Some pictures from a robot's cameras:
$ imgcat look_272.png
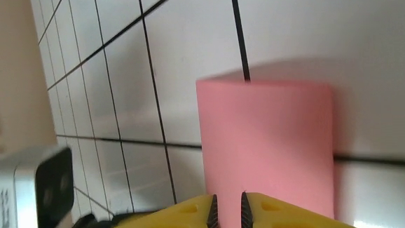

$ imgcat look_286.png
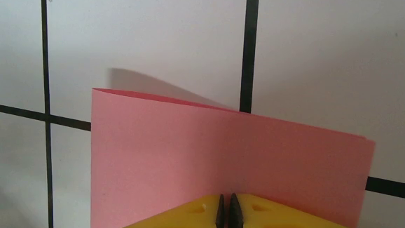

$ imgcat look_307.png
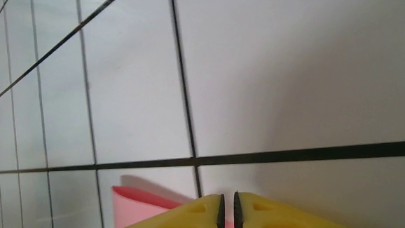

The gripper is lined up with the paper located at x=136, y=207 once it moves 4.9 cm left and 4.2 cm down.
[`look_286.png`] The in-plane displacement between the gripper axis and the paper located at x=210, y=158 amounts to 0.6 cm left and 1.8 cm up.
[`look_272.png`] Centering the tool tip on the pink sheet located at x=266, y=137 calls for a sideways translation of 1.8 cm right.
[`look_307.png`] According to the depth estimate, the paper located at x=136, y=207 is 14.7 cm from the camera.
